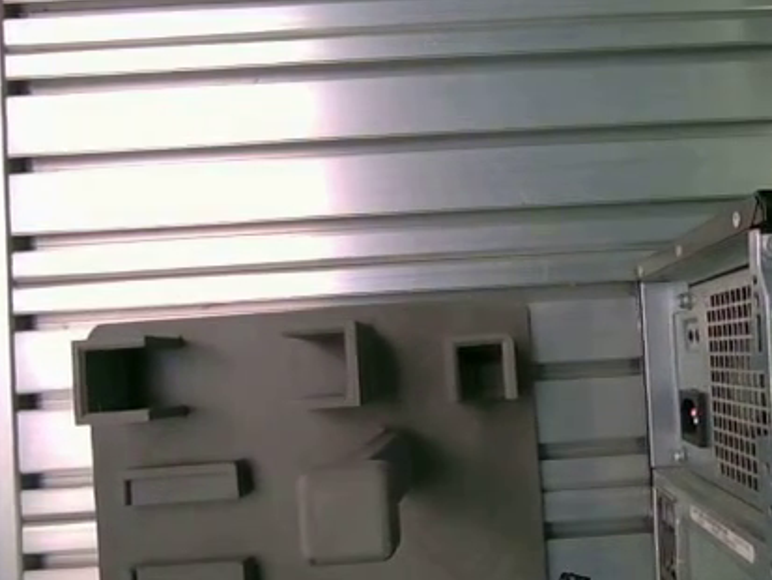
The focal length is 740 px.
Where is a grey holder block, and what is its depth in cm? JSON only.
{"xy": [348, 517], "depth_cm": 22.5}
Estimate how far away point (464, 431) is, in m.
0.366
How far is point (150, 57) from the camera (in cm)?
37.5
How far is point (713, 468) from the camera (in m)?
0.311
